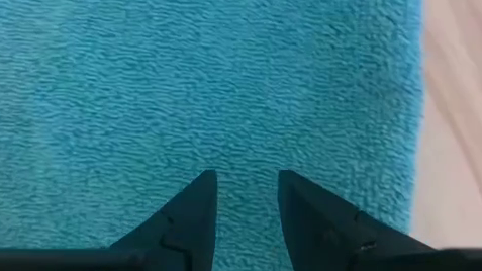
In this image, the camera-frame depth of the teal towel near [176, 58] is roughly 12.4 cm.
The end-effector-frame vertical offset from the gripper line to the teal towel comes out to 3.6 cm up.
